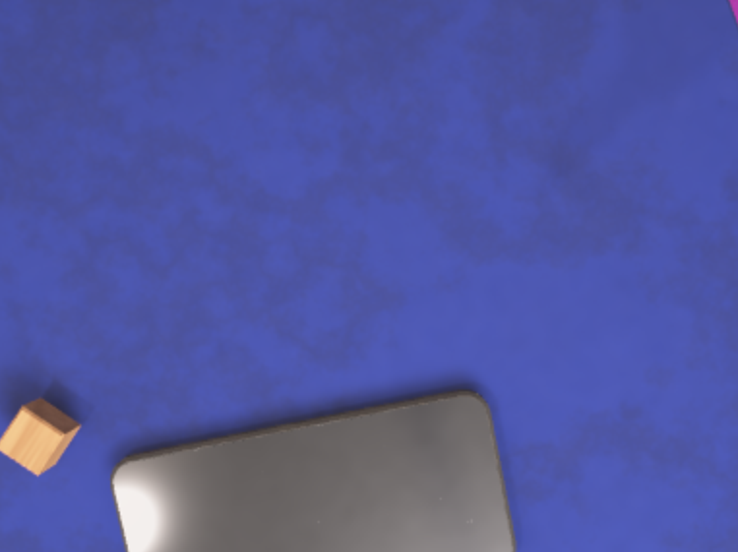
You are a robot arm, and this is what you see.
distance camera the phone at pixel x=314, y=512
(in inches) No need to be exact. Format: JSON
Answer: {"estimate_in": 14}
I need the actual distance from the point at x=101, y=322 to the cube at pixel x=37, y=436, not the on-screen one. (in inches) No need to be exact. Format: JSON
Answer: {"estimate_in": 2}
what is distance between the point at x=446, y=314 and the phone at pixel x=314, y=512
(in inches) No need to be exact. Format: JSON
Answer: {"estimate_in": 4}
